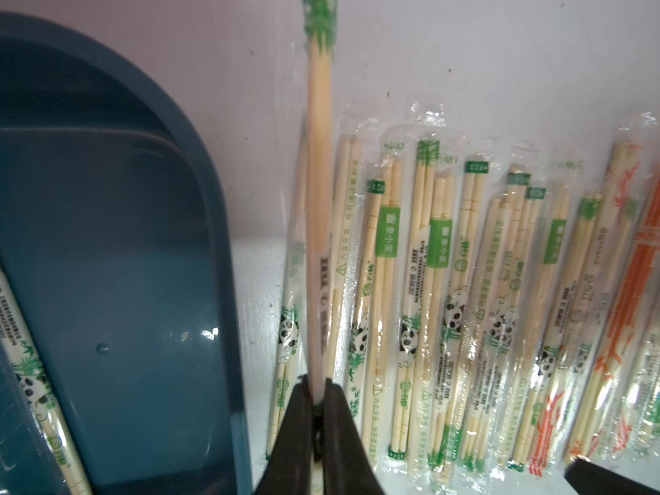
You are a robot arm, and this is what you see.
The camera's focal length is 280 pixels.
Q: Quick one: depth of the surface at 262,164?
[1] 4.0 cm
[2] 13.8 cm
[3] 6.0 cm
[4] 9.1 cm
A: 2
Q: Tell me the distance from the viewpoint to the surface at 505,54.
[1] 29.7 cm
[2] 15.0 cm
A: 2
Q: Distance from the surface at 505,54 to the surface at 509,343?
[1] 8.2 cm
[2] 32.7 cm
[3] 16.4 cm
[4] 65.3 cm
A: 3
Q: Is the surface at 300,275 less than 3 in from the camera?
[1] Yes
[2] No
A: 2
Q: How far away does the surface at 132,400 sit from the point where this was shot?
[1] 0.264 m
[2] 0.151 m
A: 2
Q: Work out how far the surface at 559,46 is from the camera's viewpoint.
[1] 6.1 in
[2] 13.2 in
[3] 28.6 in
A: 1
